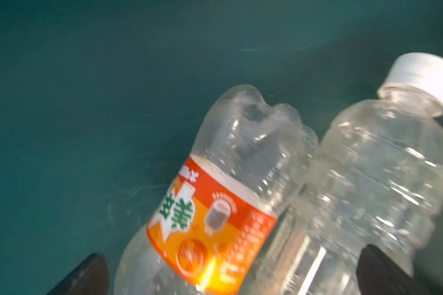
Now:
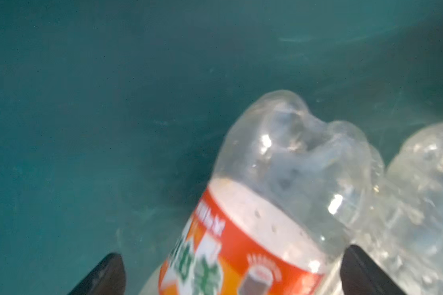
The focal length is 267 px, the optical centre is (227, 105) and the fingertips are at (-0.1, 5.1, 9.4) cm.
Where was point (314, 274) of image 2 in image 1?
[262, 213]
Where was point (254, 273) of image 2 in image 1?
[217, 206]
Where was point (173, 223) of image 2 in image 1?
[156, 196]
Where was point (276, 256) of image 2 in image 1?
[234, 194]
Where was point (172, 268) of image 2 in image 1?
[158, 213]
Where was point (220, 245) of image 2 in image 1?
[194, 189]
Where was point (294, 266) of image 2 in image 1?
[247, 203]
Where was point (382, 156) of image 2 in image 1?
[316, 134]
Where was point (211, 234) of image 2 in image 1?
[188, 182]
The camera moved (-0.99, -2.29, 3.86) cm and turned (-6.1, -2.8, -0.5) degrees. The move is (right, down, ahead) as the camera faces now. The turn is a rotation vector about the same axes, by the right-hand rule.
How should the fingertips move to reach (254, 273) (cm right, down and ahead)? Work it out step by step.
Match in image 1: (217, 206)
Lens distortion: small
Without the rotation = (217, 206) rotated by (6.1, 2.8, 0.5) degrees = (229, 175)
Parallax in y = 175 - 273 = -98 px
Pixels from centre = 175 - 105 = 70 px
Depth = (focal length * move down - pixels from centre * move ahead) / parallax = (267 * (-2.29) - 70 * 3.86) / (-98) = (-611.43 - 270.2) / (-98) = -881.63 / (-98) = 9.0 cm
Right of the camera: about 0.9 cm
Down from the camera: about 5.3 cm
From the fingertips = (right, down, depth) - fingertips = (0.9, 5.3, 9.0) - (-0.1, 5.1, 9.4) = (1.0, 0.2, -0.4) cm
Between the fingers? yes
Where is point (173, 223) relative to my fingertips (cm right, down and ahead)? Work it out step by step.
Match in image 1: (156, 196)
Lens distortion: small
Without the rotation = (156, 196) rotated by (6.1, 2.8, 0.5) degrees = (171, 164)
Parallax in y = 164 - 223 = -59 px
Pixels from centre = 164 - 105 = 59 px
Depth = (focal length * move down - pixels from centre * move ahead) / parallax = (267 * (-2.29) - 59 * 3.86) / (-59) = (-611.43 - 227.74) / (-59) = -839.17 / (-59) = 14.2 cm
Right of the camera: about -2.9 cm
Down from the camera: about 5.8 cm
From the fingertips = (right, down, depth) - fingertips = (-2.9, 5.8, 14.2) - (-0.1, 5.1, 9.4) = (-2.8, 0.7, 4.8) cm
Between the fingers? no
